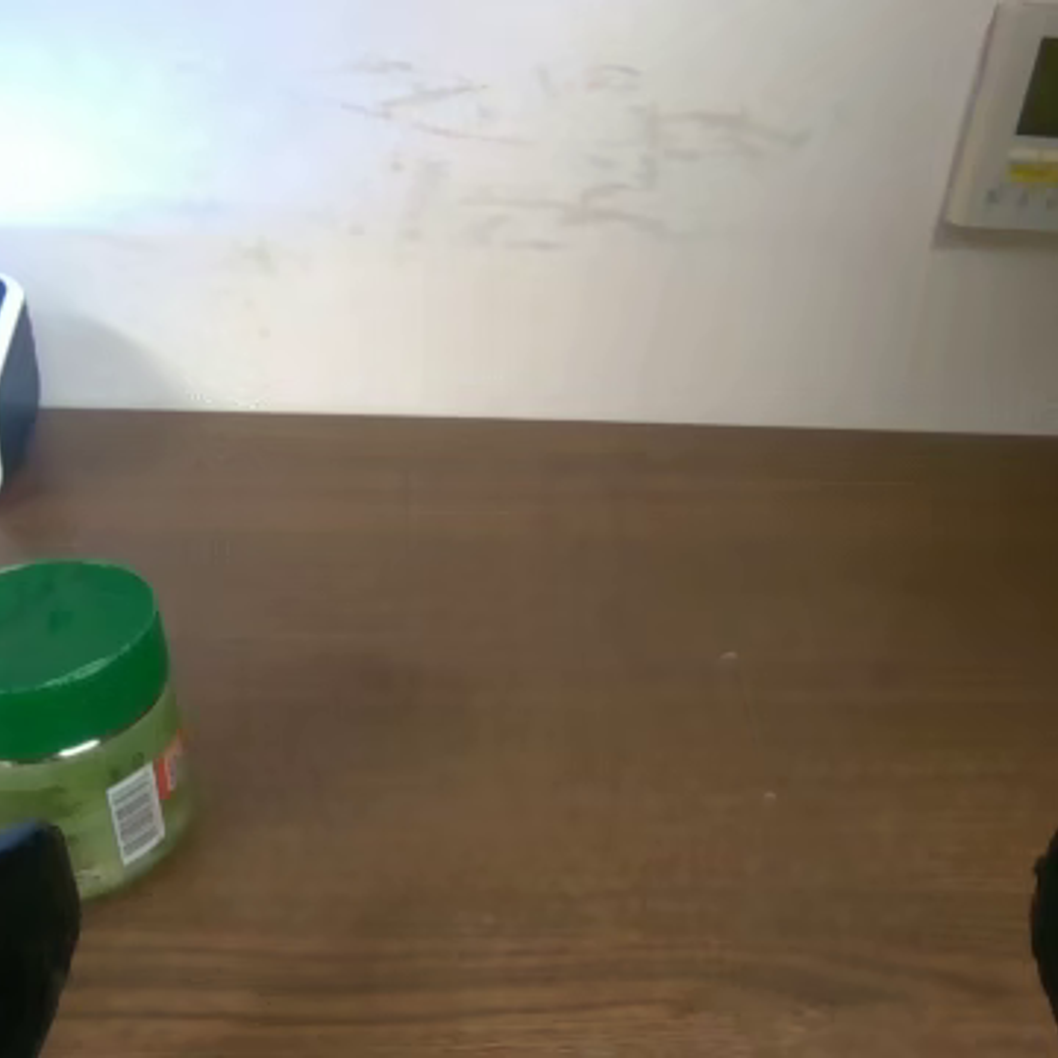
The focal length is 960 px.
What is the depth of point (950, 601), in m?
0.479
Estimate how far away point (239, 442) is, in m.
0.578
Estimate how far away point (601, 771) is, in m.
0.351
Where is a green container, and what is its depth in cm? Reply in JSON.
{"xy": [45, 709], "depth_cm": 24.7}
